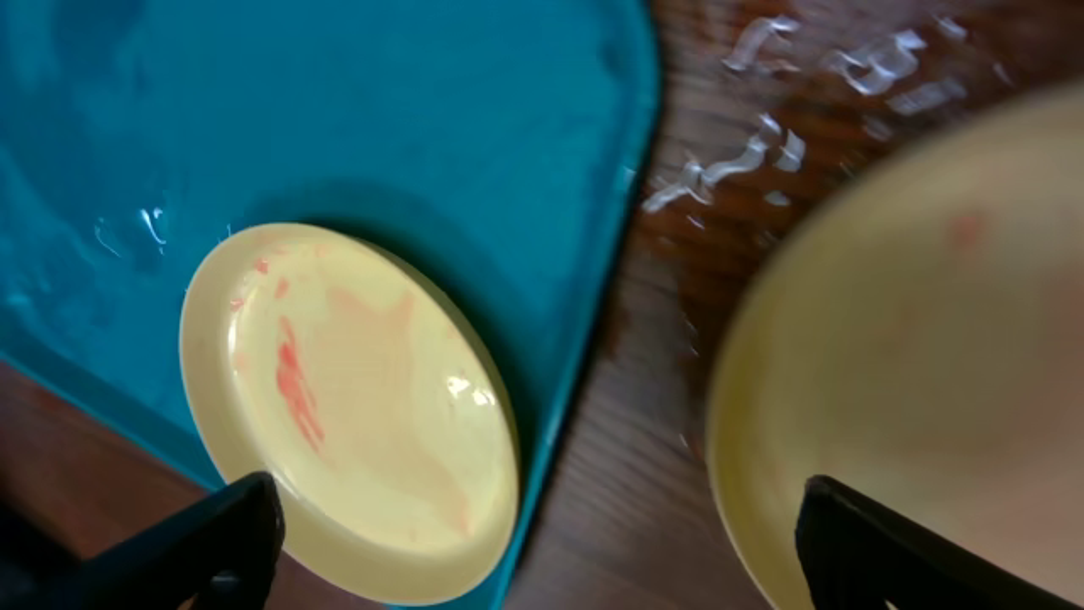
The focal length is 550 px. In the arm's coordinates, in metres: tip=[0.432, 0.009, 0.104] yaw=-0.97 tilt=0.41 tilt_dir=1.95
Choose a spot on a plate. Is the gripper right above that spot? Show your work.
Plate: pixel (348, 399)
Spot straight below the gripper: (662, 305)
Gap right in the picture: about -0.148 m
Gap up in the picture: about -0.071 m
Picture right, in the arm's axes = (cos(yaw), sin(yaw)) = (cos(-0.97), sin(-0.97)) = (0.565, -0.825)
Picture up, in the arm's axes = (-sin(yaw), cos(yaw)) = (0.825, 0.565)
Move = gap right * picture right + gap up * picture up = -0.148 * (0.565, -0.825) + (-0.071) * (0.825, 0.565) = (-0.142, 0.082) m
Target = tip + move = (0.432, 0.009) + (-0.142, 0.082) = (0.290, 0.091) m
Length of the move = sqrt((-0.142)^2 + 0.082^2) = 0.164 m
Lined up (within 0.02 m)? 0.164 >= 0.02, so no
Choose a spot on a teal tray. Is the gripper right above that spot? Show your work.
Teal tray: pixel (431, 126)
Spot straight below the gripper: (662, 305)
Gap right in the picture: about -0.090 m
Gap up in the picture: about 0.058 m
Picture right, in the arm's axes = (cos(yaw), sin(yaw)) = (cos(-0.97), sin(-0.97)) = (0.565, -0.825)
Picture up, in the arm's axes = (-sin(yaw), cos(yaw)) = (0.825, 0.565)
Move = gap right * picture right + gap up * picture up = -0.090 * (0.565, -0.825) + 0.058 * (0.825, 0.565) = (-0.003, 0.107) m
Target = tip + move = (0.432, 0.009) + (-0.003, 0.107) = (0.429, 0.116) m
Length of the move = sqrt((-0.003)^2 + 0.107^2) = 0.107 m
Lined up (within 0.02 m)? 0.107 >= 0.02, so no
